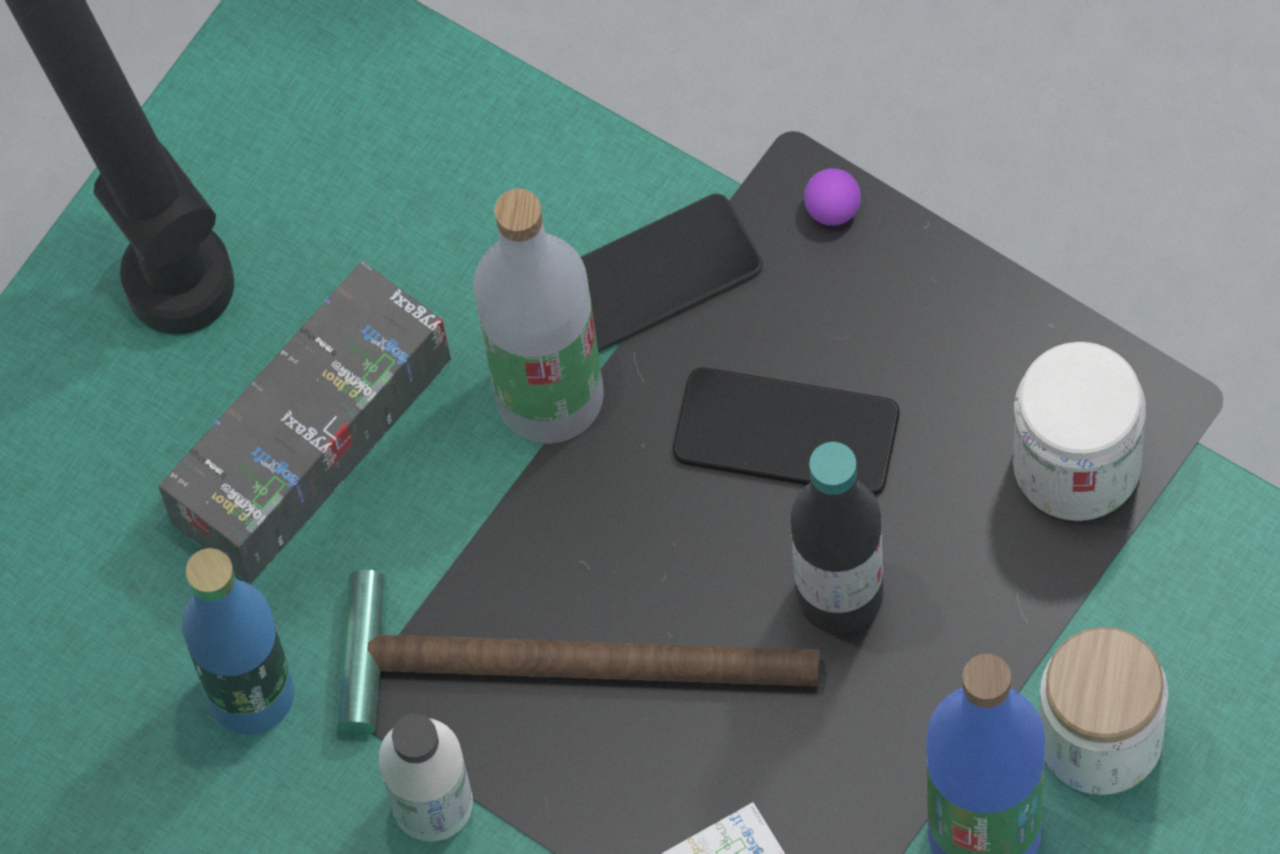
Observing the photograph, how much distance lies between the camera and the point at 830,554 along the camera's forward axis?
3.634m

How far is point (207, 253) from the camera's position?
12.679 ft

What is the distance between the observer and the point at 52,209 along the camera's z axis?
4.749 metres

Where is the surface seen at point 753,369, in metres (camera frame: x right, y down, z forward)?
(0.079, -0.040, 3.844)

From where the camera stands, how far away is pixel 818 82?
187.33 inches

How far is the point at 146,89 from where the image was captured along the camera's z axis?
15.715 feet

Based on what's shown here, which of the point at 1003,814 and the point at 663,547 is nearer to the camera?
the point at 1003,814

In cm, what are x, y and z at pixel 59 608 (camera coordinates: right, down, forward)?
(-40.1, 12.5, 380.4)

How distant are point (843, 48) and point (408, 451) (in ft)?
3.449

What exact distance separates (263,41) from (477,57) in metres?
0.156

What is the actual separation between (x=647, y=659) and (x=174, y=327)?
42.2cm

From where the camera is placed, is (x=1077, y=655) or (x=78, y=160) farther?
(x=78, y=160)

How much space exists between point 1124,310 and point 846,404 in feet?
2.899

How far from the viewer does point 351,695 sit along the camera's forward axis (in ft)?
12.260

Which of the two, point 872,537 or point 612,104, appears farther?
point 612,104

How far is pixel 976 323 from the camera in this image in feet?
12.627

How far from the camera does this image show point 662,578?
3786 millimetres
